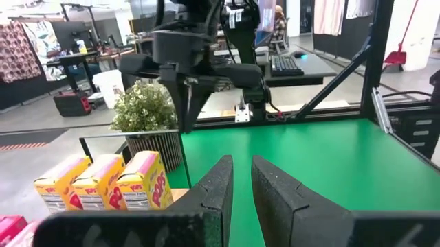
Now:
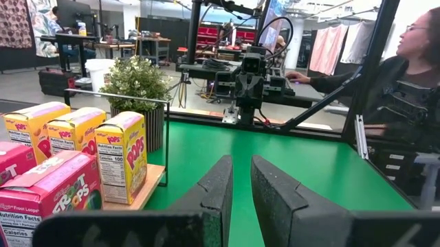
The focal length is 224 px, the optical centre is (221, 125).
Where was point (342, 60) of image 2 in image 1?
[347, 16]
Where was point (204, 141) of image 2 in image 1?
[222, 147]
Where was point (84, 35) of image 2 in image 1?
[85, 52]
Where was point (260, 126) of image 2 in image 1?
[274, 119]
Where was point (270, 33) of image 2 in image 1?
[266, 14]
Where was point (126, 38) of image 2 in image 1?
[124, 43]
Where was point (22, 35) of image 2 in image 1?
[30, 65]
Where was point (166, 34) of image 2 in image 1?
hidden
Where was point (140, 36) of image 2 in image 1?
[138, 39]
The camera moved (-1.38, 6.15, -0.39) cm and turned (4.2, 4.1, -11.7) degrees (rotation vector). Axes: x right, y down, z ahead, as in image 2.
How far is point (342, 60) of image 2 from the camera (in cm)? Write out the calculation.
In image 1: (347, 16)
Lens distortion: small
Without the rotation = (347, 16) rotated by (-4.2, -4.1, 11.7) degrees = (340, 63)
Disparity in y = 63 − 60 = 3 px, too small to triangulate
Depth ≈ 477.1 cm
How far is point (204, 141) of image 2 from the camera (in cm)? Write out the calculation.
In image 1: (222, 147)
Lens distortion: small
Without the rotation = (222, 147) rotated by (-4.2, -4.1, 11.7) degrees = (200, 162)
Disparity in y = 162 − 141 = 21 px
Pixels from centre = 162 − 125 = 37 px
Depth = (focal length × move down − pixels from centre × move ahead) / disparity = (224 × 6.15 − 37 × (-0.39)) / 21 = (1377.6 − (-14.43)) / 21 = 1392.03 / 21 = 66.3 cm
